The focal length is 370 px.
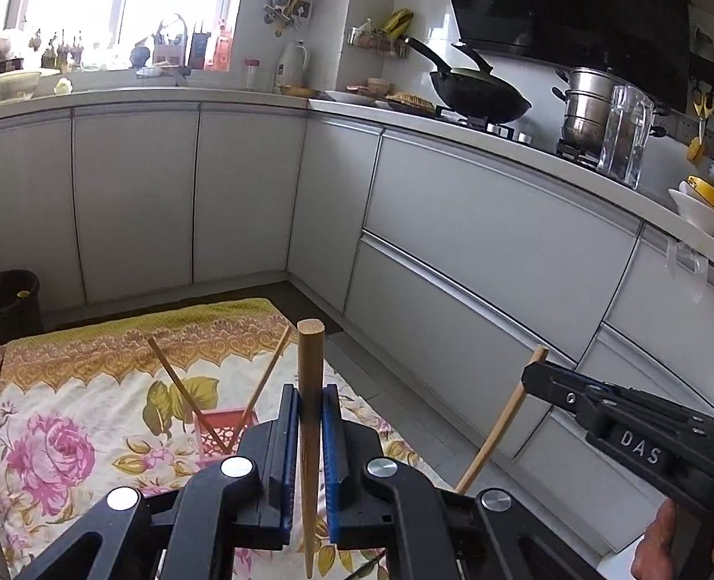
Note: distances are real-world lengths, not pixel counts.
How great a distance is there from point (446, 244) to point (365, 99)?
2.806 ft

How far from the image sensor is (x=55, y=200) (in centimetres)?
78.6

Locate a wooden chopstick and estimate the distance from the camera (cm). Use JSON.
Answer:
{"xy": [310, 352], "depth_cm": 11.2}

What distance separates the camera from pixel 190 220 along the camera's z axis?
1.141 m

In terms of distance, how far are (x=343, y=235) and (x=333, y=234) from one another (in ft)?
0.188

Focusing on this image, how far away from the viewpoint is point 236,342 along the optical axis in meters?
0.681

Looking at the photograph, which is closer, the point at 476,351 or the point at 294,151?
the point at 476,351

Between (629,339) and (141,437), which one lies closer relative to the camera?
(141,437)

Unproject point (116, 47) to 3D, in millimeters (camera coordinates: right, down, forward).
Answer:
(-1002, -1093, 1087)

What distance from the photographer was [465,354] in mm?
922

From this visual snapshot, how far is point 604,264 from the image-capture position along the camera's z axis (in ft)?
2.031

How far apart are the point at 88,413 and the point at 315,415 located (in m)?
0.520

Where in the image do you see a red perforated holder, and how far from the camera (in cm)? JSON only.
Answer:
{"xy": [221, 432], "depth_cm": 41.7}

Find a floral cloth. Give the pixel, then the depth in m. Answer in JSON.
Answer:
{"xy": [74, 394], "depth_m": 0.444}

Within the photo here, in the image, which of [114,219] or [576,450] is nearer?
[576,450]

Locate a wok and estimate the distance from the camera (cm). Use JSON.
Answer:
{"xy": [480, 95], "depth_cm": 93.3}

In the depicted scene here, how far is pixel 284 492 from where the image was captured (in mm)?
75

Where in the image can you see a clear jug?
(626, 134)

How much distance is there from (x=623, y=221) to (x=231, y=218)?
3.903 feet

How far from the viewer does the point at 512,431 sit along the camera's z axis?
82.9 centimetres

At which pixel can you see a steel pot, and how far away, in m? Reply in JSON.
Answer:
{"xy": [590, 107], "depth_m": 0.709}

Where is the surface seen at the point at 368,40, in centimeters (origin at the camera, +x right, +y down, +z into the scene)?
(8.7, -111.1, 137.4)

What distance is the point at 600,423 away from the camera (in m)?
0.118
